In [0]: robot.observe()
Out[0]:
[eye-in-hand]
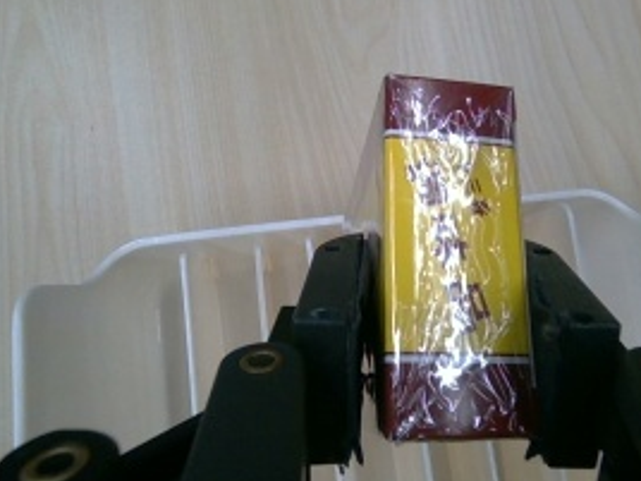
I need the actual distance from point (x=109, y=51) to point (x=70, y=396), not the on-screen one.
about 6.7 inches
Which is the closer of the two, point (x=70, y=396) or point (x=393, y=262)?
point (x=393, y=262)
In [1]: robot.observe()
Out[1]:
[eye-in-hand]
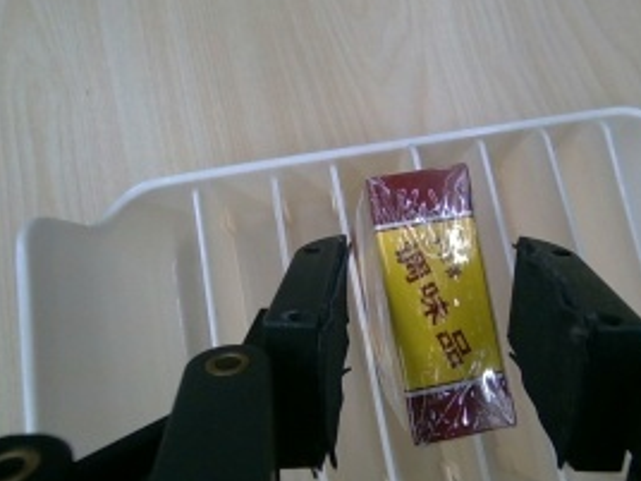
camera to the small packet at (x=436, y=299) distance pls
about 4.3 inches
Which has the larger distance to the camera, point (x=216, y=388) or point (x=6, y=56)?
point (x=6, y=56)
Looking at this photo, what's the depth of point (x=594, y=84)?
about 10.0 inches
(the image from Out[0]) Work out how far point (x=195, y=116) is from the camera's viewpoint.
about 10.7 inches
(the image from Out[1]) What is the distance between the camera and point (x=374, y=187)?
about 3.8 inches
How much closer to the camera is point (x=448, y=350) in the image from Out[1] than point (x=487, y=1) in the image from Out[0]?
6.9 inches
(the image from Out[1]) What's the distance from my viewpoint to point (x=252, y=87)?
about 10.2 inches
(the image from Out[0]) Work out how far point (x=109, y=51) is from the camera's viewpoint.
about 10.9 inches
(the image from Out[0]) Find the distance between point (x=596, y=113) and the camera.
about 10.8 inches
